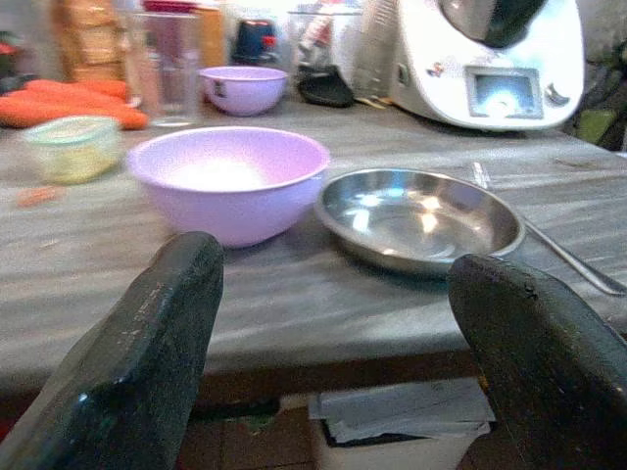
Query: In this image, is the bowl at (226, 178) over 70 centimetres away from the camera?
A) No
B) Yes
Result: A) No
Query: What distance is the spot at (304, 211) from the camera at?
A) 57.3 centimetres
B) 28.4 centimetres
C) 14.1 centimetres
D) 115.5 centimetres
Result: B) 28.4 centimetres
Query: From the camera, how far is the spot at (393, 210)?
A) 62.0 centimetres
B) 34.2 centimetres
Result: B) 34.2 centimetres
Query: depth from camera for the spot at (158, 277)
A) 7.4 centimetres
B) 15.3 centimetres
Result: A) 7.4 centimetres
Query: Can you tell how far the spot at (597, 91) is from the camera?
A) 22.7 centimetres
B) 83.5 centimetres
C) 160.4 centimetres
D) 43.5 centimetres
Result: B) 83.5 centimetres
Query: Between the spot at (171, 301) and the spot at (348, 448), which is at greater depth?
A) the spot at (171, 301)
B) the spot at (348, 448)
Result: B) the spot at (348, 448)
